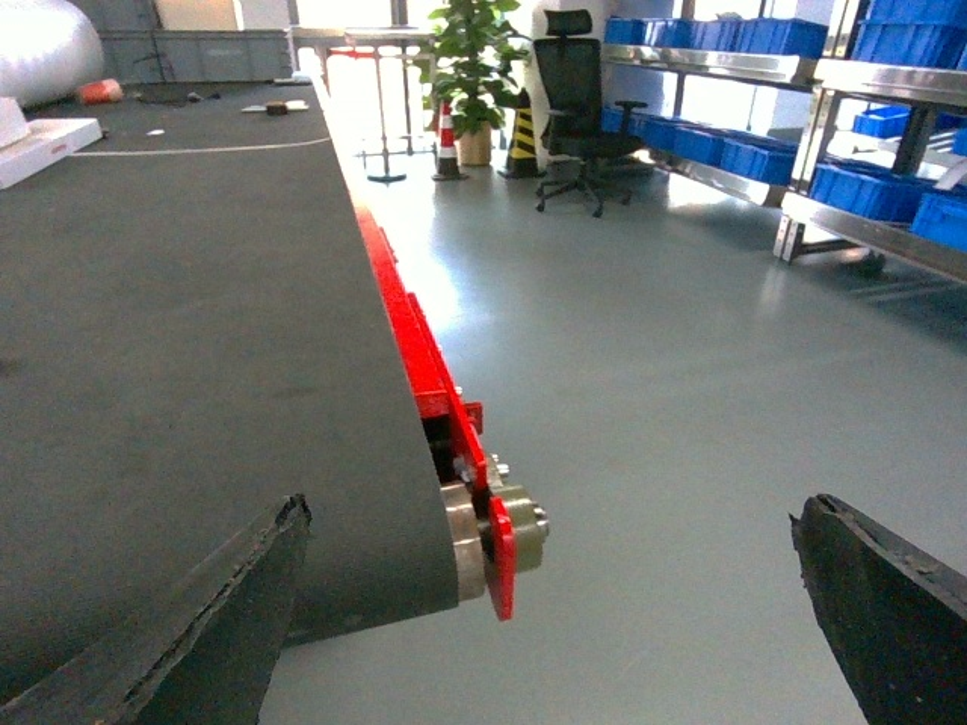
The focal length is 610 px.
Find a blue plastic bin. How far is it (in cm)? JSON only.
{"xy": [942, 215], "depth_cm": 220.5}
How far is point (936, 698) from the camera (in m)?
0.073
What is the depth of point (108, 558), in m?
0.377
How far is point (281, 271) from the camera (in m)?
0.791
